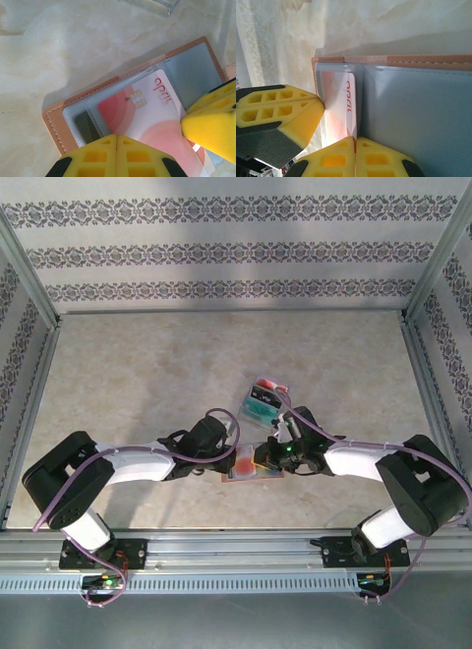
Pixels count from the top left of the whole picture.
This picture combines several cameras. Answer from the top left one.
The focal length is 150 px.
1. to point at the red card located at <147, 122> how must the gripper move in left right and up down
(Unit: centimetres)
The alignment correction needed for the red card located at <147, 122> in the gripper's own frame is 2cm to the right and 1cm up.
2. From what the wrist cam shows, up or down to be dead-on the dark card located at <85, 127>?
In the wrist camera frame, the gripper points at the dark card located at <85, 127> by going up.
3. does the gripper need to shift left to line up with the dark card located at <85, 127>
Yes.
